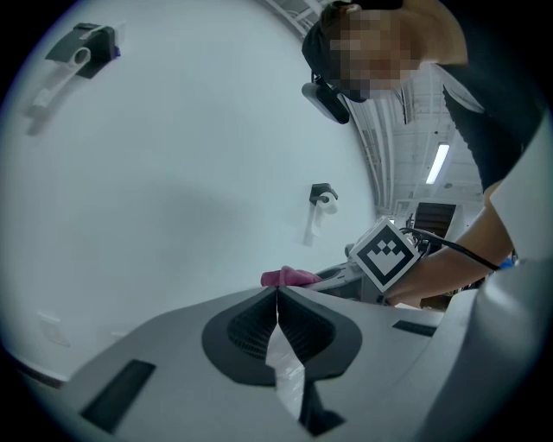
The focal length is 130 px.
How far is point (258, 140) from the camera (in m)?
0.42
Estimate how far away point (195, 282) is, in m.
0.31
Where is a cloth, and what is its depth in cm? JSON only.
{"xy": [289, 278], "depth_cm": 21.0}
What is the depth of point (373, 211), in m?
3.02
